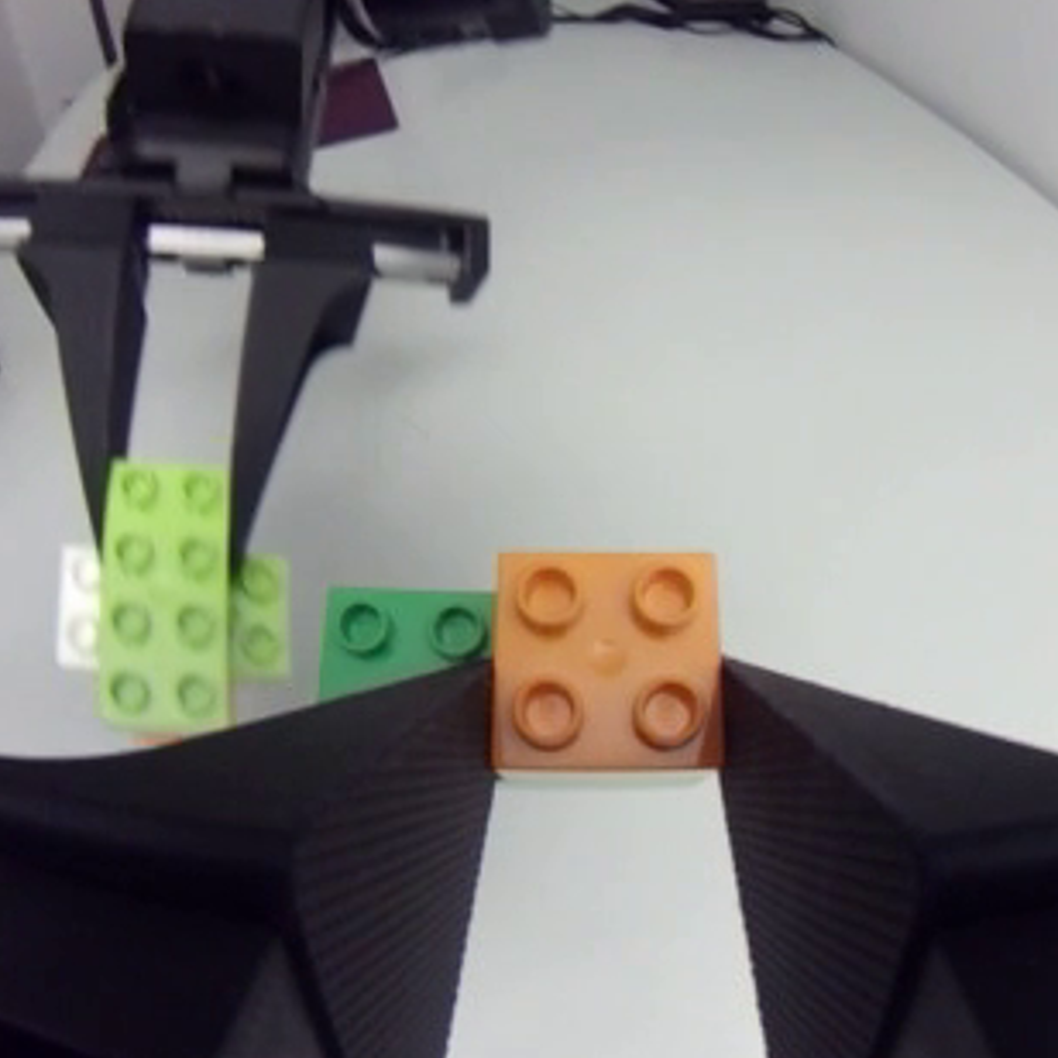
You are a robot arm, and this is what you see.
Input: Would a 3 inches slot accommodate the orange brick widthwise? Answer yes or no.
Output: Yes.
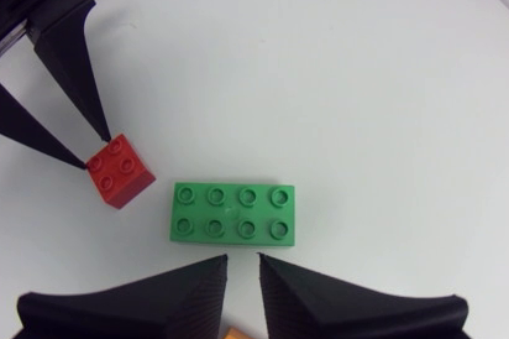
Input: Would a 3 inches slot accommodate the green brick widthwise? Answer yes or no.
Output: Yes.
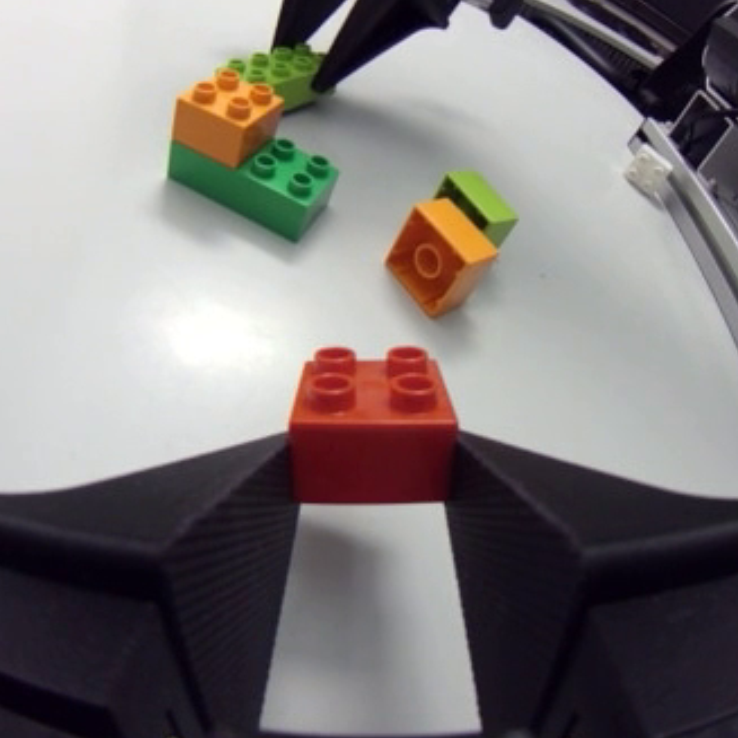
Input: Would a 0.6 inches slot accommodate the red brick widthwise? Answer yes or no.
Output: No.
